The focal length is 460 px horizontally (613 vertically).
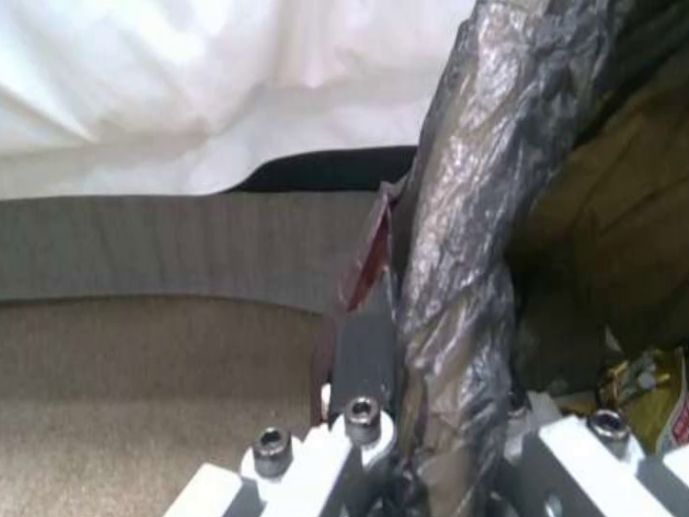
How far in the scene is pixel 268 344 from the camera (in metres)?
0.55

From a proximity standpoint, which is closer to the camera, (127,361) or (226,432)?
(226,432)

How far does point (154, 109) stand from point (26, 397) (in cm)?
37.8

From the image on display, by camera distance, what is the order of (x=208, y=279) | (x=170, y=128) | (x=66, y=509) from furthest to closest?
(x=208, y=279), (x=66, y=509), (x=170, y=128)

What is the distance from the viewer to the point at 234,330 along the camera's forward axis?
22.08 inches

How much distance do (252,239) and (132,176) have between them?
7.91 inches

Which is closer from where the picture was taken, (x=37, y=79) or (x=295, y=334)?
(x=37, y=79)

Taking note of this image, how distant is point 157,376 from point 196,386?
0.05 m

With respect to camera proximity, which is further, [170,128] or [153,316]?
[153,316]

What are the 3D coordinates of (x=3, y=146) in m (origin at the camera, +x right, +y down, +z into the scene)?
(-0.223, -0.055, 0.314)

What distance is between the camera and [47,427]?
0.49 metres

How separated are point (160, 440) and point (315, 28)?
0.37 metres

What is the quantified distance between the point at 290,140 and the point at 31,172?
190 millimetres

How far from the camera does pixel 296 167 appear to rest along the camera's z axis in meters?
0.35

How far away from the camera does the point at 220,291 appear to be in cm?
57.5

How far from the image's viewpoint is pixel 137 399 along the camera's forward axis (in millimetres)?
507

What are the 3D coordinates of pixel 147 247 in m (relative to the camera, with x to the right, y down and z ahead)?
(-0.225, -0.009, 0.544)

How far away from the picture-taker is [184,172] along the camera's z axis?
0.31m

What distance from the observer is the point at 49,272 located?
562mm

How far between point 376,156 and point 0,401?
1.529 feet

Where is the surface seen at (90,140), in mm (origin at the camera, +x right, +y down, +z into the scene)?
(-162, -57, 306)

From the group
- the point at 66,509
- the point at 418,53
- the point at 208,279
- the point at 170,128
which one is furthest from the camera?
the point at 208,279

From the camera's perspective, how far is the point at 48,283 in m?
0.57
